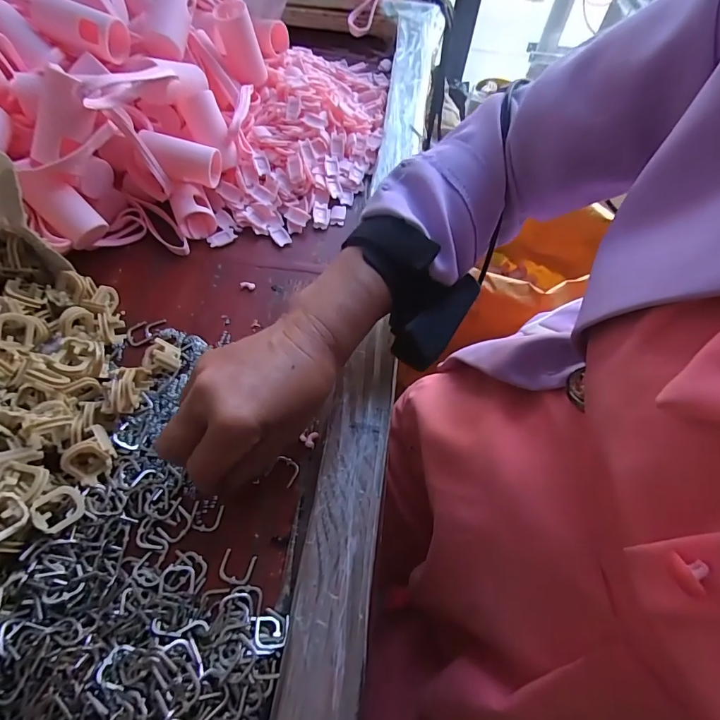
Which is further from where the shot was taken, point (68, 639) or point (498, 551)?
point (498, 551)

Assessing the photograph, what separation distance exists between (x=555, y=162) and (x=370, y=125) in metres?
0.258

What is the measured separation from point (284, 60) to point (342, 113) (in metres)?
0.109

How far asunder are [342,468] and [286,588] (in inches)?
2.90

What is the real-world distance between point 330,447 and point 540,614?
15.7 cm

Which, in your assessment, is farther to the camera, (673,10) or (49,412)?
(49,412)

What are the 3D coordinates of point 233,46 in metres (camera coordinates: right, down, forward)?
(-0.119, -0.294, 0.396)

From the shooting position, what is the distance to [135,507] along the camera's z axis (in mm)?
260

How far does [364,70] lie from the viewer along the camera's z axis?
51.0cm

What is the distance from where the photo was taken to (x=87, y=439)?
0.842 ft

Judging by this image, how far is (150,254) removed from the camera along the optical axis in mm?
363

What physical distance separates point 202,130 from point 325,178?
112 mm

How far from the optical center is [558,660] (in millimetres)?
237

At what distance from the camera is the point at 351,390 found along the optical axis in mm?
288

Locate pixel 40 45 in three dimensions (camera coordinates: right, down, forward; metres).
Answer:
(-0.250, -0.246, 0.330)

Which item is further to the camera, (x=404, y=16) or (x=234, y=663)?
(x=404, y=16)

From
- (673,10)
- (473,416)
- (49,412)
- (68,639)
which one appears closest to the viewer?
(673,10)

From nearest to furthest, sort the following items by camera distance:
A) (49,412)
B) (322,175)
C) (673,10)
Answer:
(673,10)
(49,412)
(322,175)

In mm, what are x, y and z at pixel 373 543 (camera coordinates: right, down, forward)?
(7, 105, 241)

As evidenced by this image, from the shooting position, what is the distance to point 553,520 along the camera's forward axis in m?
0.246

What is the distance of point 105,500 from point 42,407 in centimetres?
6.9

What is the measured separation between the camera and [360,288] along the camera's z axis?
0.239m

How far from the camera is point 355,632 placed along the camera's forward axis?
0.721 ft
